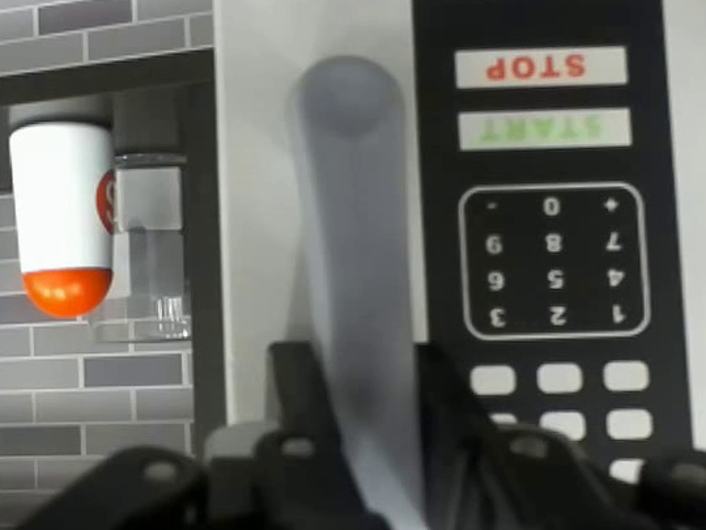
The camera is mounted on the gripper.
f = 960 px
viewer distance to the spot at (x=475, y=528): 14.1cm
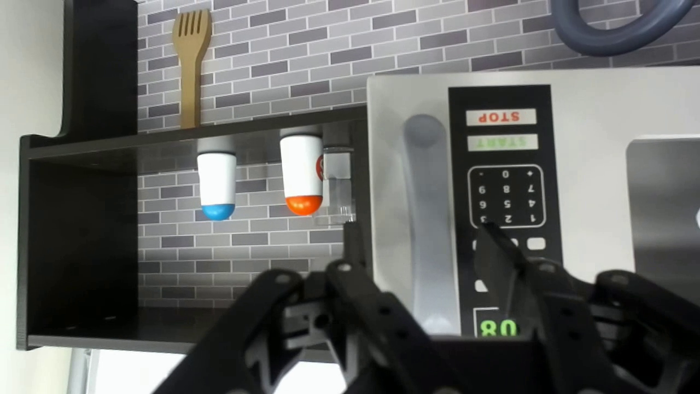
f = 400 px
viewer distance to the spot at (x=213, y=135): 30.0cm
